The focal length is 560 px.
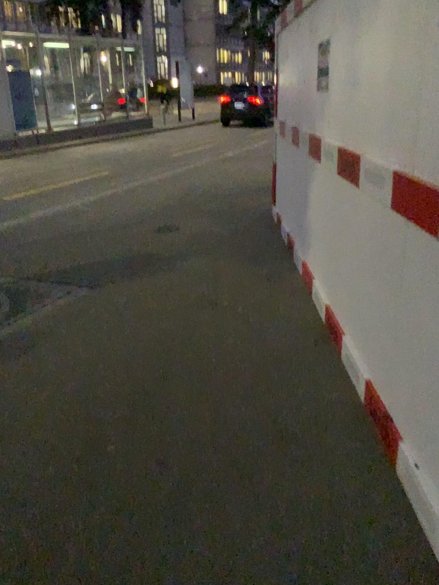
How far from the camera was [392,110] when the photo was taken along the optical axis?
2181 millimetres

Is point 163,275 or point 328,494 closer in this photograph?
point 328,494

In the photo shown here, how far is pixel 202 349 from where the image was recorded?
130 inches

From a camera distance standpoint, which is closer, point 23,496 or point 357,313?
point 23,496

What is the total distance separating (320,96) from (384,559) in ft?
9.18

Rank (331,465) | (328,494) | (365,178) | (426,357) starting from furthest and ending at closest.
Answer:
(365,178) > (331,465) > (328,494) > (426,357)

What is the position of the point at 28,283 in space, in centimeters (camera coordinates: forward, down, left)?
(458, -7, 157)

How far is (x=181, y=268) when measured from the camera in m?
4.77

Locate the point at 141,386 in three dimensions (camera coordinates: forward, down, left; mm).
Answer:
(2906, 491, 405)

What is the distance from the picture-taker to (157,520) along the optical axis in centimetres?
199

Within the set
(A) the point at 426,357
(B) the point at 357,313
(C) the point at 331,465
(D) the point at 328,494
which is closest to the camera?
(A) the point at 426,357

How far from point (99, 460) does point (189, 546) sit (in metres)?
0.63

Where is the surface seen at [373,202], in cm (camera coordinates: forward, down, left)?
(247, -40, -68)

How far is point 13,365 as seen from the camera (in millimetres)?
3212

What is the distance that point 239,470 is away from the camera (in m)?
2.23

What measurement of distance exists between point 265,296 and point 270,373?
1.15 m

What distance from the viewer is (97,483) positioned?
86.2 inches

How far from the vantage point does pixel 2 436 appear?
8.29ft

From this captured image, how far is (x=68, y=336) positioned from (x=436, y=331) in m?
2.42

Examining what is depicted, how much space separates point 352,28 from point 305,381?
5.83 feet

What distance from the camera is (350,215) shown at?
2951mm

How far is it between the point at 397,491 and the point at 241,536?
626 mm

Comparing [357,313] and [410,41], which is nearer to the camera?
[410,41]
